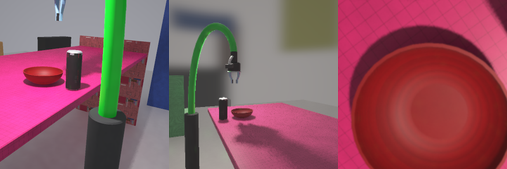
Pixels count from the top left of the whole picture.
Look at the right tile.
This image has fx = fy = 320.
Looking through the camera, the spot at (439, 167) is about 331 mm away.
The spot at (407, 157) appears at a camera distance of 335 mm.
From the lens, the bowl at (433, 120) is about 333 mm away.
Looking through the camera, the spot at (455, 99) is about 324 mm away.
In this image, the depth of the spot at (420, 78) is roughly 326 mm.
The bowl at (433, 120) and the spot at (420, 78) sit about 46 mm from each other.
